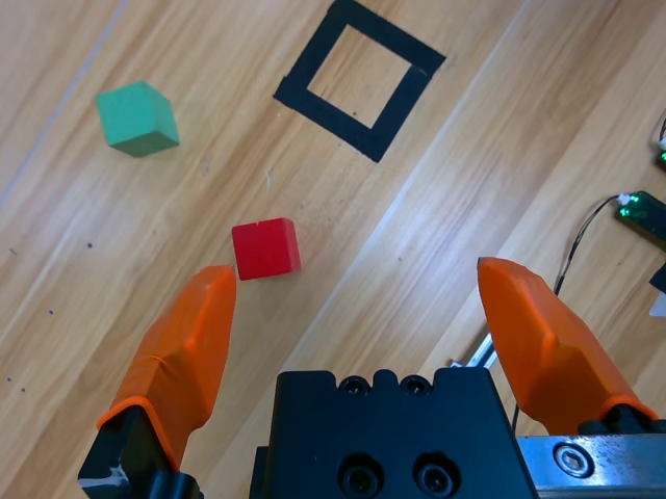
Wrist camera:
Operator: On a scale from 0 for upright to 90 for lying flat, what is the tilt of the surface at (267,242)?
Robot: 85°
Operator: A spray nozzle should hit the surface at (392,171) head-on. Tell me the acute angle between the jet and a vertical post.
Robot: 0°
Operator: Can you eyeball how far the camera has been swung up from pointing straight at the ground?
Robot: 4°
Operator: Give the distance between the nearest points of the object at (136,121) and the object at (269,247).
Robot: 9 cm
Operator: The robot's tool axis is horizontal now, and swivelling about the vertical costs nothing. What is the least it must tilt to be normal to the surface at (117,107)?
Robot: 89°
